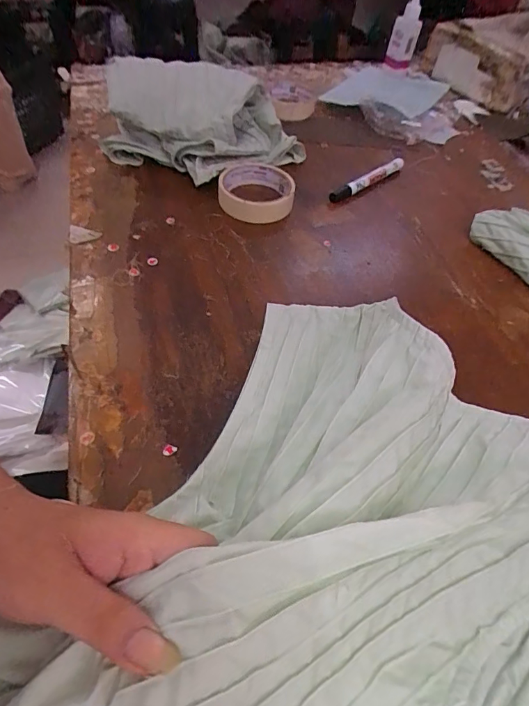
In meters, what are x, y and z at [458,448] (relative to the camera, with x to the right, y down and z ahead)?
(0.135, 0.067, 0.288)

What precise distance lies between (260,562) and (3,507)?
0.132 metres

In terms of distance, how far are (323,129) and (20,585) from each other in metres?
0.680

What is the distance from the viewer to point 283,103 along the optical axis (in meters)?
0.647

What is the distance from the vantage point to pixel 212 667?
166 mm

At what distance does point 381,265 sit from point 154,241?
9.61 inches

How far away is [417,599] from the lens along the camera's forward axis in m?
0.224

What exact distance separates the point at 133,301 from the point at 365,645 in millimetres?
316

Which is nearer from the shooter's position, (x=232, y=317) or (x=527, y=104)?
(x=232, y=317)

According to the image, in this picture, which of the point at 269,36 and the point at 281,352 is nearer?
the point at 281,352

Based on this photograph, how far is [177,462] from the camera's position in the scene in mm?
293

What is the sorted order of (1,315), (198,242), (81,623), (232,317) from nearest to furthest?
(81,623)
(232,317)
(198,242)
(1,315)

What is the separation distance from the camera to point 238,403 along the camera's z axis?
1.048 ft

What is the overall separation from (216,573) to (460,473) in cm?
17.4

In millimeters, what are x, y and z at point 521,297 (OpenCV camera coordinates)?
(267, -57, 429)

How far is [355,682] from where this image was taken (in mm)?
198

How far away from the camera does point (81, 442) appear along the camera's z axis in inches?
11.77

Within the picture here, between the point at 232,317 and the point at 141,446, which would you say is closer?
the point at 141,446

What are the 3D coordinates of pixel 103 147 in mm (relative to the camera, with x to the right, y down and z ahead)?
(-206, -262, 529)

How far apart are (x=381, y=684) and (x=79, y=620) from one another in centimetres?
14.8

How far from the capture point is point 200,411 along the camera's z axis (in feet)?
1.048

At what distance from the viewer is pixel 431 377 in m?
0.273

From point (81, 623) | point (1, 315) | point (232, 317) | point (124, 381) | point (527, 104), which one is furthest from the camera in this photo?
point (1, 315)
